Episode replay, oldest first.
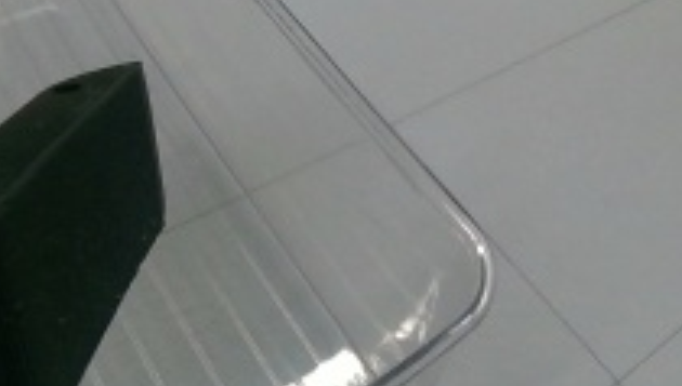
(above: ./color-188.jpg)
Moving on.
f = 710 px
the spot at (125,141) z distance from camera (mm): 93
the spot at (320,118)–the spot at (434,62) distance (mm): 43
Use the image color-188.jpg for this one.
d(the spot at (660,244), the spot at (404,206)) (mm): 70
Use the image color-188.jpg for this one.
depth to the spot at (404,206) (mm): 186
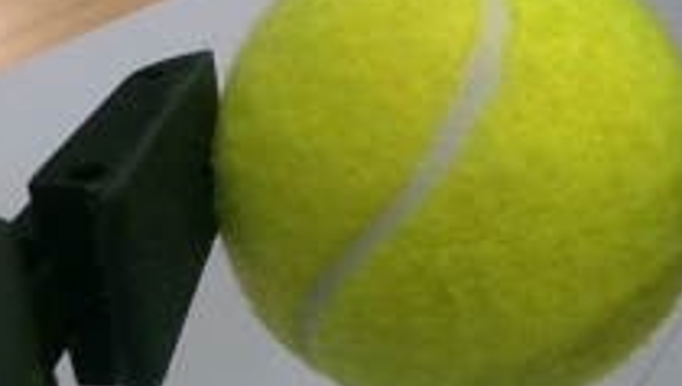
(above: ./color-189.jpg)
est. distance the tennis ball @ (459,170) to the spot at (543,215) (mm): 10
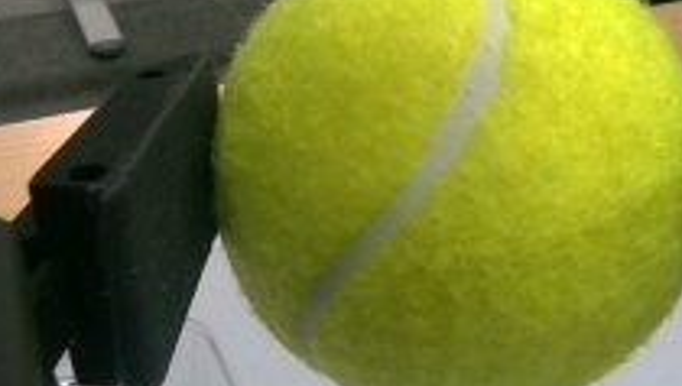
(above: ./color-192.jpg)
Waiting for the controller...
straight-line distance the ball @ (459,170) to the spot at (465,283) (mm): 12
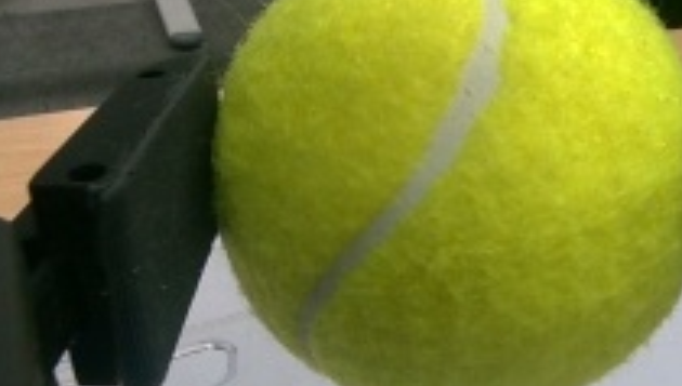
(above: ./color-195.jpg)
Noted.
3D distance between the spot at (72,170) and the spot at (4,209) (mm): 319
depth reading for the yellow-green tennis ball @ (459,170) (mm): 69
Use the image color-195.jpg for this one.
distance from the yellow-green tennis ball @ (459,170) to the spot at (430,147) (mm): 4
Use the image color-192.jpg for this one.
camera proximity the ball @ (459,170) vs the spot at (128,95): ball @ (459,170)
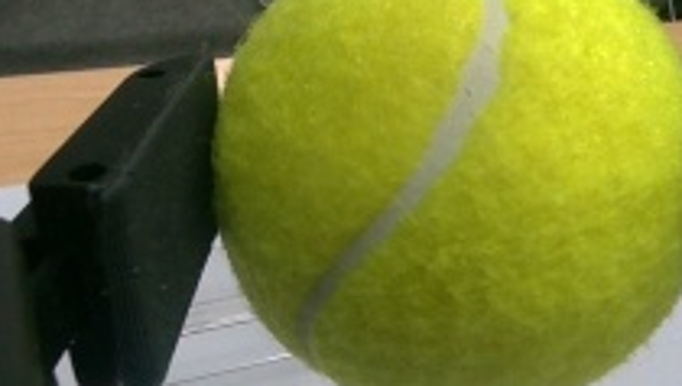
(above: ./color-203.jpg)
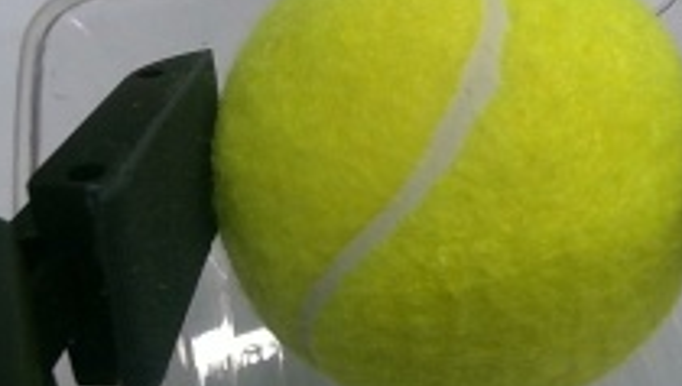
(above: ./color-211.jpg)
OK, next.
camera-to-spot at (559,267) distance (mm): 72
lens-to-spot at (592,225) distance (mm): 72
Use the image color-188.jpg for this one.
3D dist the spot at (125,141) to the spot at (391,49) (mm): 138
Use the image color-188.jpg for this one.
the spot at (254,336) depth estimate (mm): 164
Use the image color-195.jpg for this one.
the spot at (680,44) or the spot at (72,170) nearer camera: spot at (72,170)
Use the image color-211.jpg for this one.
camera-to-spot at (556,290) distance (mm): 73
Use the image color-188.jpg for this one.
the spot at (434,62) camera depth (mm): 217
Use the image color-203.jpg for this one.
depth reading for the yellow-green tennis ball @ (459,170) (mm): 69
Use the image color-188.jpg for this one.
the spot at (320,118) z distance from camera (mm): 201
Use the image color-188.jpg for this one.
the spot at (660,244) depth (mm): 183
